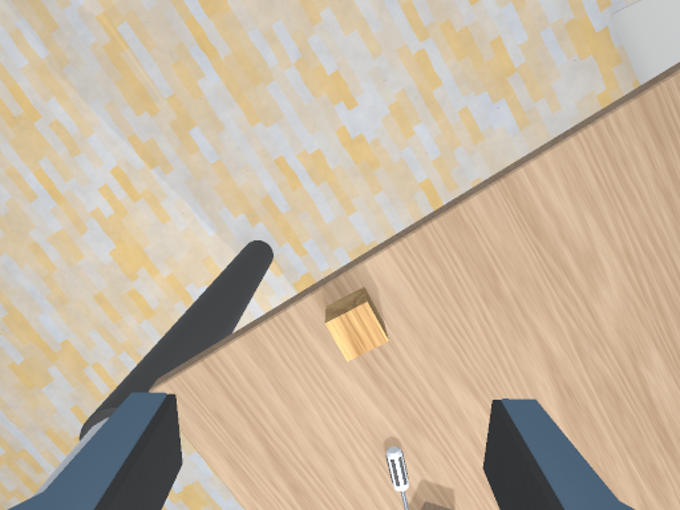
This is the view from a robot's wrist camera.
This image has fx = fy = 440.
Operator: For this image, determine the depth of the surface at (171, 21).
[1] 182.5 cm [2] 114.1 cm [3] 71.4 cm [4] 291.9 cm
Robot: 2
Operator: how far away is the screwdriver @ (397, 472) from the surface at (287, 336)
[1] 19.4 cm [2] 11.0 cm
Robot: 1
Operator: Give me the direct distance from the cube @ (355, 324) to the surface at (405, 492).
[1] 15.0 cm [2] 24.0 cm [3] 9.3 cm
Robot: 2
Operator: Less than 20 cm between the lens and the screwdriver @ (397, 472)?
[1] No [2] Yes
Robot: 1
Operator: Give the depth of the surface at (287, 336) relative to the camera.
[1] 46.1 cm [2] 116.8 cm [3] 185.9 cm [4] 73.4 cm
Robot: 1
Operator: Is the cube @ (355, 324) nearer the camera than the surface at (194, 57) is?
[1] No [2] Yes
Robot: 2
